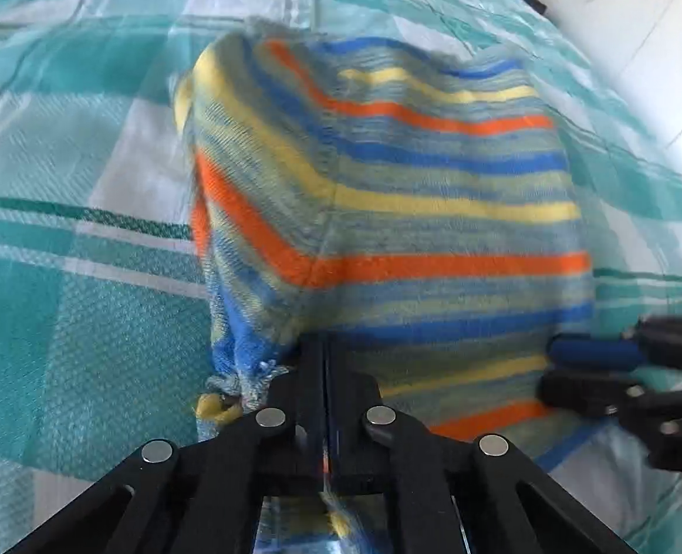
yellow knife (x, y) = not in this picture
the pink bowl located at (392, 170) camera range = not found
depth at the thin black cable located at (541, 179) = not in frame
